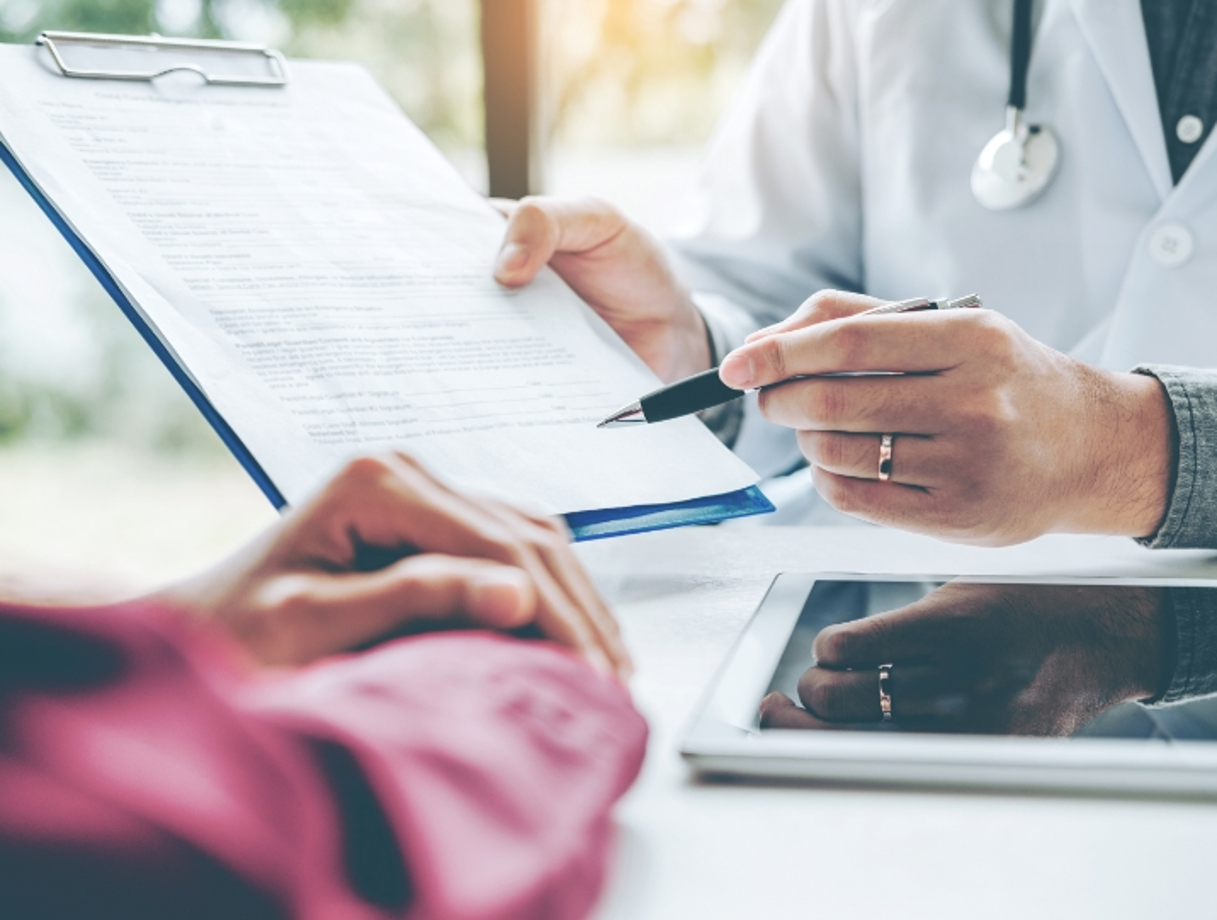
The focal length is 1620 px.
Give the depth of the stethoscope chest piece relative to the camera. Give it in centimetres. A rough figure will do. Reply in plain English. -> In camera coordinates, the stethoscope chest piece has a depth of 75 centimeters.
Distance between the metal clip on clipboard @ 165,58 and the stethoscope chest piece @ 1015,164 please
Give it in centimetres. A rough figure will do. Reply in plain English. -> Taking depth into account, the metal clip on clipboard @ 165,58 and the stethoscope chest piece @ 1015,164 are 38 centimeters apart.
Let me know the depth of the black pen. Give it in centimetres. A rough figure will do. Reply in plain English. -> Measured from the camera, the black pen is 55 centimeters away.
Which one is less deep in the scene, point 939,789 or the metal clip on clipboard? Reply in plain English. -> Weighing point 939,789 against the metal clip on clipboard for camera distance, the nearer is point 939,789.
Say the depth of point 393,131. Give it in centimetres. A rough figure will do. Reply in plain English. -> From the viewpoint of this photo, point 393,131 is 67 centimeters away.
